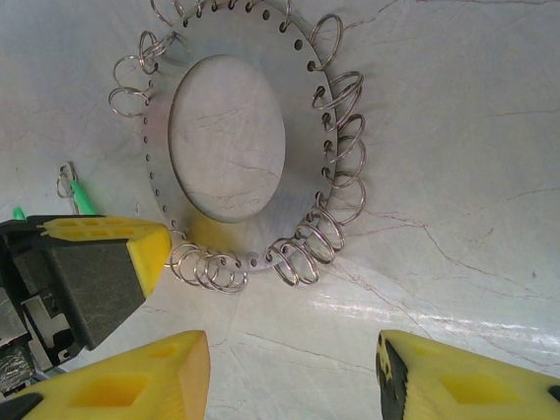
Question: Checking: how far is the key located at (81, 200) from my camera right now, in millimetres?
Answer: Looks like 294 mm.

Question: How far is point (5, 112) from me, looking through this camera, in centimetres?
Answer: 36.8 cm from the camera.

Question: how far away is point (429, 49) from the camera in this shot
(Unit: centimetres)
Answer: Looks like 13.8 cm.

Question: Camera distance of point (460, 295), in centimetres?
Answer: 14.7 cm, roughly.

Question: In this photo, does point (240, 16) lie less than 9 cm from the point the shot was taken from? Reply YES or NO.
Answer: NO.

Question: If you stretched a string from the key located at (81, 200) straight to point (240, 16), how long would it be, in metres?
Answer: Estimated: 0.191 m.

